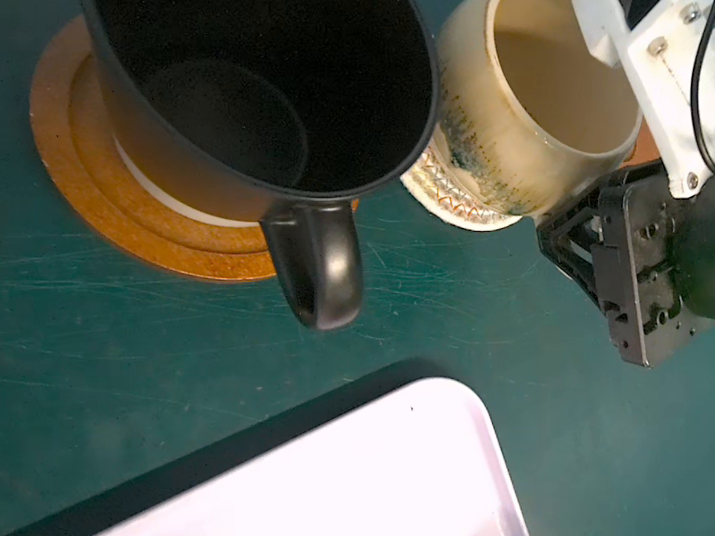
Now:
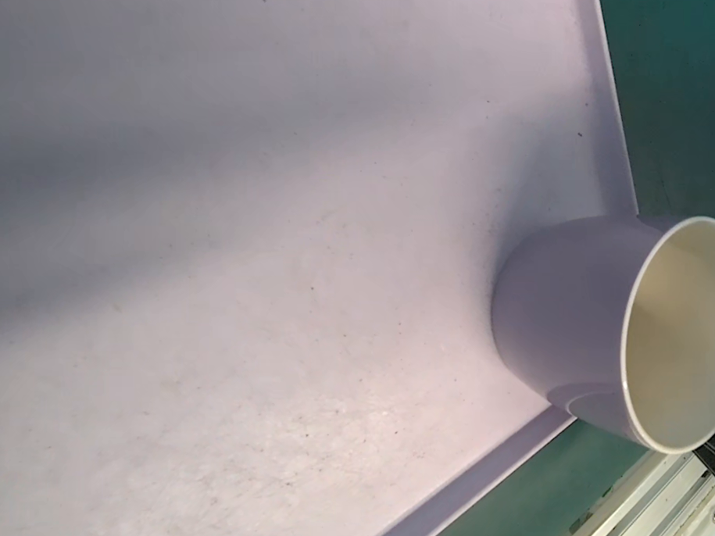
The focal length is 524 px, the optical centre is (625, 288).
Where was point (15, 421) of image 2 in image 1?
out of view
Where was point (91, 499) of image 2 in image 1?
out of view
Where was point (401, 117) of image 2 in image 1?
out of view
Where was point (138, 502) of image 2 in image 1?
out of view
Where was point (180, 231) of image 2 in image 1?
out of view
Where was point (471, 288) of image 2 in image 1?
out of view
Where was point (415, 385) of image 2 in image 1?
out of view
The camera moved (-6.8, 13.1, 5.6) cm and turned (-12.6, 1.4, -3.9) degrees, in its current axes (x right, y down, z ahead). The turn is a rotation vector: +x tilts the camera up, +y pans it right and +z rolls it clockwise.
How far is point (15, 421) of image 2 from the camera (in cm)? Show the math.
In image 1: out of view, so can't triangulate
Depth by eye ≈ 13.2 cm
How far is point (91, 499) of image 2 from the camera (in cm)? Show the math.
In image 1: out of view, so can't triangulate
Depth by eye ≈ 14.4 cm
